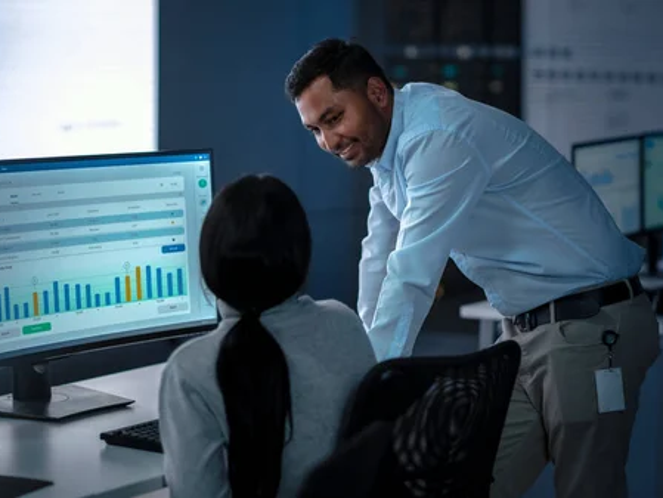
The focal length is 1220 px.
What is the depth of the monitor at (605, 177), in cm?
417.6
